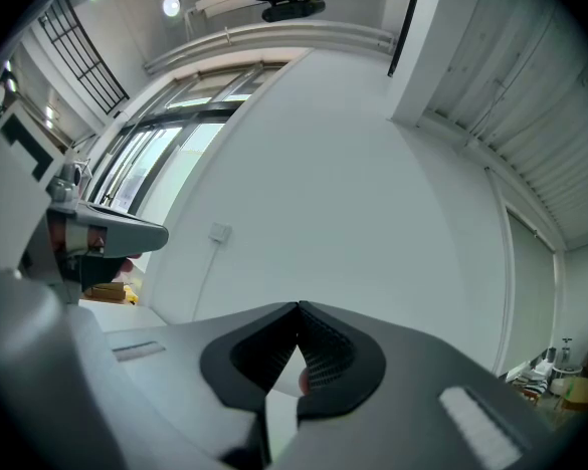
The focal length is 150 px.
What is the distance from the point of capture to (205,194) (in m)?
0.742

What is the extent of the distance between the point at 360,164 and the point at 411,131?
0.639m

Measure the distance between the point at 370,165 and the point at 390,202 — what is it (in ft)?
0.782

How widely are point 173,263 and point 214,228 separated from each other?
0.969ft

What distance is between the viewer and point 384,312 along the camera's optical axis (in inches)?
20.83

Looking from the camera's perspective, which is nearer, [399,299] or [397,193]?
[399,299]

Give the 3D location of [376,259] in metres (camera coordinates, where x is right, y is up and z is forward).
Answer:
(0.349, -0.108, 0.592)

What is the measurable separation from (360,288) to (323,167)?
23.96 inches

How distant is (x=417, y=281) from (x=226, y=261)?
856 mm

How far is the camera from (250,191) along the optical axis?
72.4cm

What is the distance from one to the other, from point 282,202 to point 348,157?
450 mm

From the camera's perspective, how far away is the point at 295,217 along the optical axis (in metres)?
0.669

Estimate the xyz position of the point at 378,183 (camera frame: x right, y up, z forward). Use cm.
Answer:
(43.5, 26.4, 69.0)

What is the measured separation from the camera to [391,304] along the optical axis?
0.535 metres

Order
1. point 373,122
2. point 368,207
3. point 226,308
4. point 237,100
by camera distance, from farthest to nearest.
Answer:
point 237,100, point 373,122, point 368,207, point 226,308

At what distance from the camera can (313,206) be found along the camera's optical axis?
678 millimetres

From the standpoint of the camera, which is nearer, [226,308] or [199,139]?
[226,308]

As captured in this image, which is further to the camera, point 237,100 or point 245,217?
point 237,100

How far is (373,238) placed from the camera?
61.7 centimetres

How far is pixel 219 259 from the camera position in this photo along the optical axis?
641 mm

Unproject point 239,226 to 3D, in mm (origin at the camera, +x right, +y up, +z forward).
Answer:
(-251, 38, 677)

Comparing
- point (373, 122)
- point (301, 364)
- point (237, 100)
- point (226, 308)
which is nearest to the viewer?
point (301, 364)

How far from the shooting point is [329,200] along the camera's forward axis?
0.681 metres
